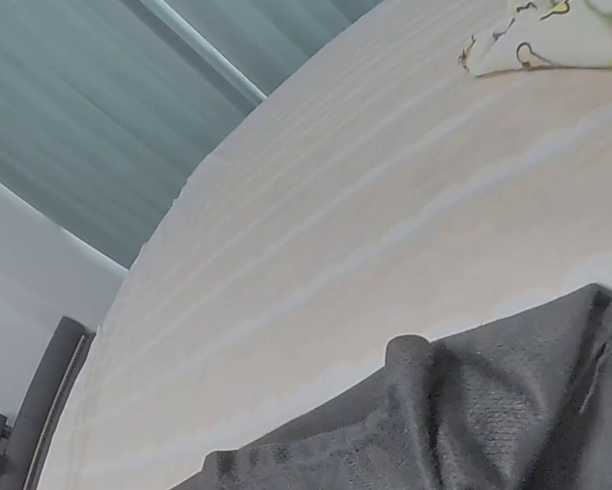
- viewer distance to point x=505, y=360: 4 inches
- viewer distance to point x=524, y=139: 7 inches
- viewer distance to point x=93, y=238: 98 inches
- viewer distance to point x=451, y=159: 8 inches
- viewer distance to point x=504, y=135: 7 inches
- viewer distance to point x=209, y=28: 59 inches
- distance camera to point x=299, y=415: 7 inches
